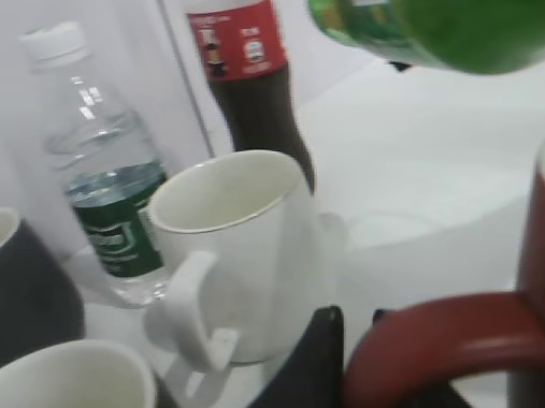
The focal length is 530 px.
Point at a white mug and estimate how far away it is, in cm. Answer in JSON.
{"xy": [240, 282], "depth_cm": 25.9}
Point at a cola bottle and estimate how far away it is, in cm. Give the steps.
Position in the image: (228, 0)
Endpoints: (210, 86), (289, 68)
Span in the image = √((289 - 210)² + (86 - 68)²) = 81 px
Actual span ≈ 5.7 cm
Distance from the camera = focal length · actual span / span in the image = 530 · 5.7 / 81 = 37.3 cm
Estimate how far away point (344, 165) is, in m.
0.47
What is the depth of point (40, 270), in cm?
29.3
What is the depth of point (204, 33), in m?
0.34
